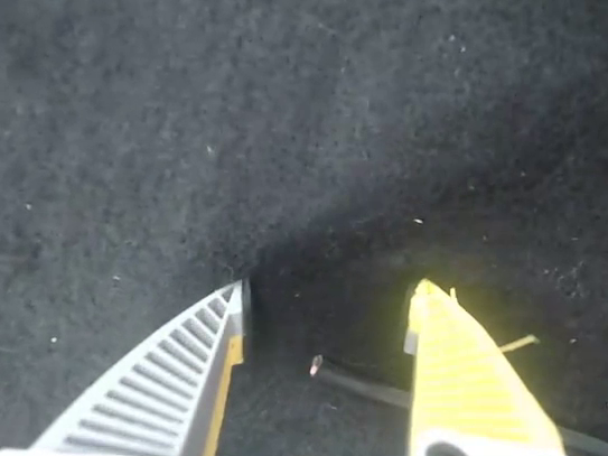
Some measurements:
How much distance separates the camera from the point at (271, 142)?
Close to 0.112 metres.

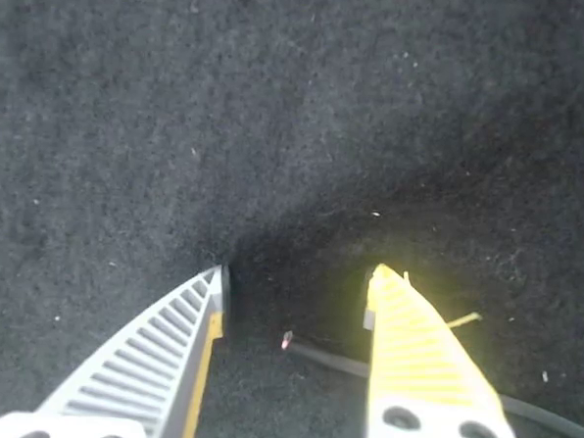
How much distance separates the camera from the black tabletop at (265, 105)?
Close to 0.110 metres.

